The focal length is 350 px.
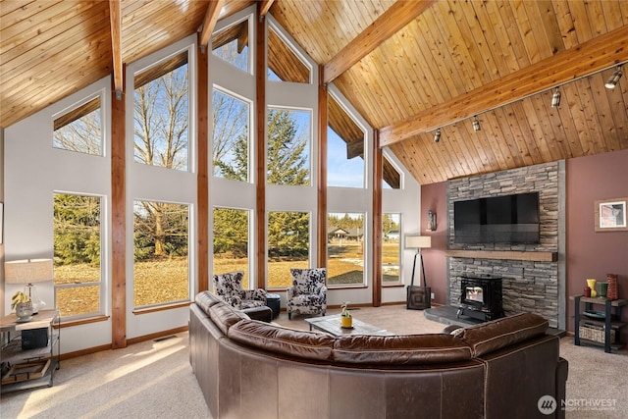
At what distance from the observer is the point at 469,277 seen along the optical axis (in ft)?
20.8

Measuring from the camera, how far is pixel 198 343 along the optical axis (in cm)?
334

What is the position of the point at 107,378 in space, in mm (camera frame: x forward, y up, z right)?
(3752, -1822, -2230)

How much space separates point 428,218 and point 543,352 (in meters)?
5.53

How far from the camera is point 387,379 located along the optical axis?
1.93m

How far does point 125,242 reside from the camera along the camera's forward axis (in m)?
4.86

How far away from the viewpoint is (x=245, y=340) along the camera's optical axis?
2.40 m

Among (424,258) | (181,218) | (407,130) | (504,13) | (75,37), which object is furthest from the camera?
(424,258)

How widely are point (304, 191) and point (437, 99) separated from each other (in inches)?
119

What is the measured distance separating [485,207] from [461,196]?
667 mm

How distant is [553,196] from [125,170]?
22.0ft

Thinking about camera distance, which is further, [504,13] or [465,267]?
[465,267]

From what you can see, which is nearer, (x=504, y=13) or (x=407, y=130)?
(x=504, y=13)

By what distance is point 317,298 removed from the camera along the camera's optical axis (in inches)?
250

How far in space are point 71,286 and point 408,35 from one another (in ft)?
19.8

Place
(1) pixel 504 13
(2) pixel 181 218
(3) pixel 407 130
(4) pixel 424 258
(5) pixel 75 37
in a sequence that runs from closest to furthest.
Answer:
(5) pixel 75 37
(1) pixel 504 13
(2) pixel 181 218
(3) pixel 407 130
(4) pixel 424 258

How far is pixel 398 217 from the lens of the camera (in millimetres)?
8078

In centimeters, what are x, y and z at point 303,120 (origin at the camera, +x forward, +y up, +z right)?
(734, 189, -22)

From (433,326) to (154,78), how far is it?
20.3 feet

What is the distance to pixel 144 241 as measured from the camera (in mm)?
5277

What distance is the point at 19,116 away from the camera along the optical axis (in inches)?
156

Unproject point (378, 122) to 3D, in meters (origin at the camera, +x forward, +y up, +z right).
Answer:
(7.46, 1.88, 1.38)

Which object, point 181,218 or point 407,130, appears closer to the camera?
point 181,218
